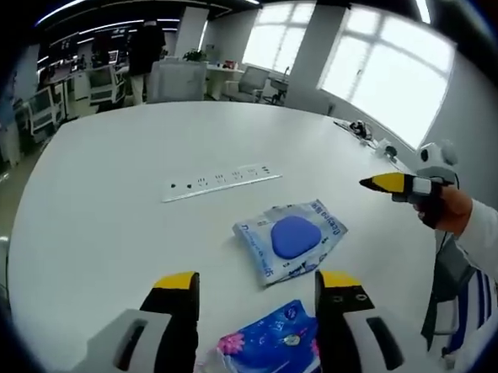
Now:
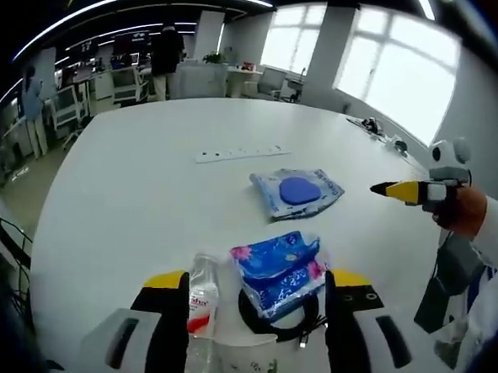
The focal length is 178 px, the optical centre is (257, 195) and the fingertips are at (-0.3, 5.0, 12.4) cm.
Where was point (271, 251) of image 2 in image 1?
[267, 332]
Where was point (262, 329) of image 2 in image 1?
out of view
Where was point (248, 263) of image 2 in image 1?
[241, 354]
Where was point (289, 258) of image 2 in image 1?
[290, 341]
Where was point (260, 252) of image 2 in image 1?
[254, 336]
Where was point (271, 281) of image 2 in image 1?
out of view
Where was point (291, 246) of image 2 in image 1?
[290, 321]
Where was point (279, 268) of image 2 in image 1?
[279, 357]
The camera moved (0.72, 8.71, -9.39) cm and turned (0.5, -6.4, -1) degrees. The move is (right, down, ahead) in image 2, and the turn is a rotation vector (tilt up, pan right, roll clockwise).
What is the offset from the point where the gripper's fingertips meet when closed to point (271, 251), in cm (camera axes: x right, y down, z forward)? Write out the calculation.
Match in image 1: (267, 332)
Lens distortion: too large to triangulate
Estimated depth ≈ 26.2 cm
Right of the camera ≈ 2.2 cm
Down from the camera ≈ 8.5 cm
From the fingertips = (right, down, depth) - fingertips = (2.2, 8.5, 26.2) - (-0.3, 5.0, 12.4) = (2.5, 3.5, 13.8) cm
Between the fingers? no
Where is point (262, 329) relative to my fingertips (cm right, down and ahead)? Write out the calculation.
Match in image 1: out of view, so can't triangulate
Estimated depth ≈ 17.9 cm
Right of the camera ≈ 0.7 cm
Down from the camera ≈ 17.0 cm
From the fingertips = (right, down, depth) - fingertips = (0.7, 17.0, 17.9) - (-0.3, 5.0, 12.4) = (1.0, 12.0, 5.5) cm
Between the fingers? no
